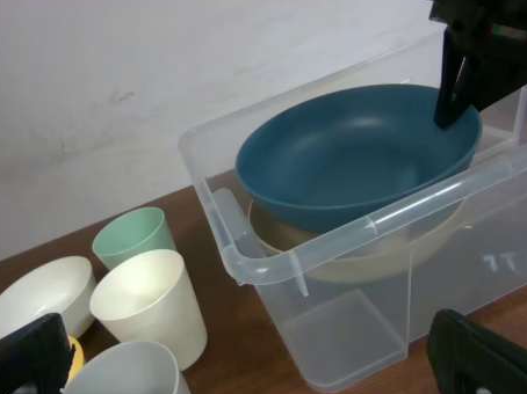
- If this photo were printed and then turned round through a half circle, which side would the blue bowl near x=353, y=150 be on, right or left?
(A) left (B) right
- (A) left
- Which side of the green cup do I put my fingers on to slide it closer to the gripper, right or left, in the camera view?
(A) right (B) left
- (B) left
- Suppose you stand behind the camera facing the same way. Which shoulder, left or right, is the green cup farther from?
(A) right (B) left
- (A) right
